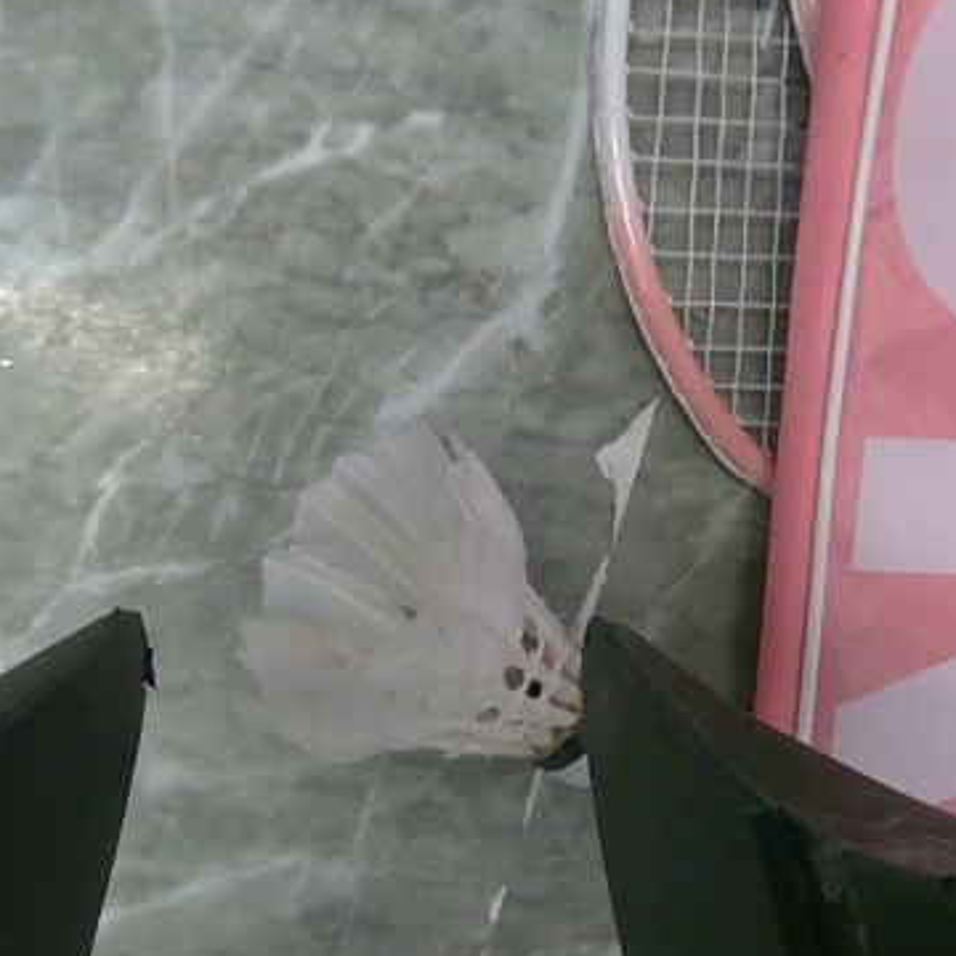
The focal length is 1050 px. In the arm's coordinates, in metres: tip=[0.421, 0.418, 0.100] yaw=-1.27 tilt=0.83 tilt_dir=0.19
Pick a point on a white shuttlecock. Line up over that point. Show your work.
White shuttlecock: pixel (402, 638)
Where the gripper would land: (339, 600)
Gap right in the picture ≈ 0.011 m
Gap up in the picture ≈ -0.005 m
Picture right, in the arm's axes = (cos(yaw), sin(yaw)) = (cos(-1.27), sin(-1.27)) = (0.296, -0.955)
Picture up, in the arm's axes = (-sin(yaw), cos(yaw)) = (0.955, 0.296)
Move = gap right · picture right + gap up · picture up = 0.011 · (0.296, -0.955) + (-0.005) · (0.955, 0.296) = (-0.002, -0.012) m
Goal = tip + move = (0.421, 0.418) + (-0.002, -0.012) = (0.419, 0.406) m
Distance to move = √((-0.002)² + (-0.012)²) = 0.012 m
Lined up already (within 0.02 m)? 0.012 < 0.02, so yes
